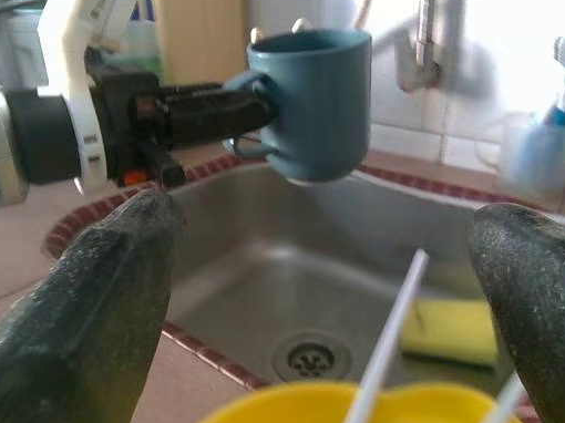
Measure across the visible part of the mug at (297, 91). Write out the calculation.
Physical size ≈ 10.7 cm
Edges: (297, 31), (297, 181)
Apparent size = 181 - 31 = 150 px
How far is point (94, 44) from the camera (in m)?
0.212
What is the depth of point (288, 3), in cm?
62.4
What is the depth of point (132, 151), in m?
0.228
